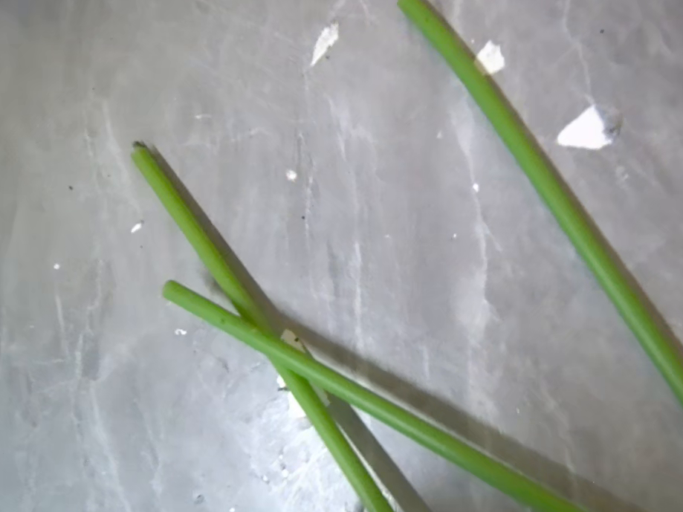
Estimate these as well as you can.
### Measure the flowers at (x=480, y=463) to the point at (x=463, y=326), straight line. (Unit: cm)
2.9

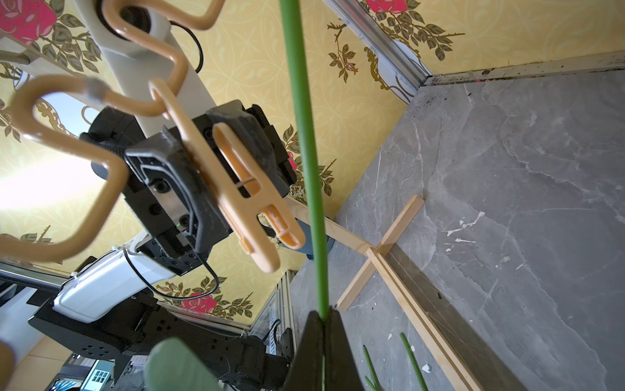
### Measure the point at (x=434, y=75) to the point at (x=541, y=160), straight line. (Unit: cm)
38.8

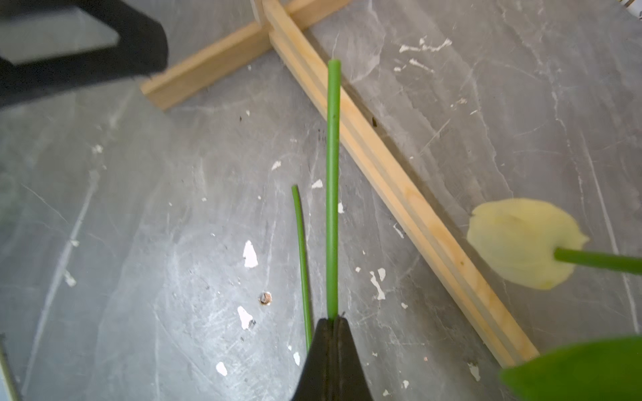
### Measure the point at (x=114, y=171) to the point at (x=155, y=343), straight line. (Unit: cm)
14.8

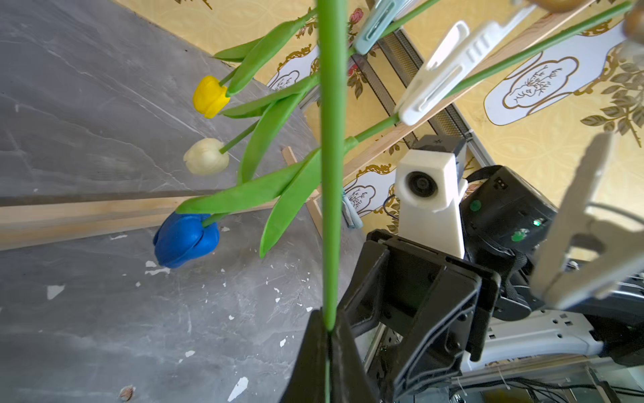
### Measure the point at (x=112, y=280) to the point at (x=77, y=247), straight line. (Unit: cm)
4.0

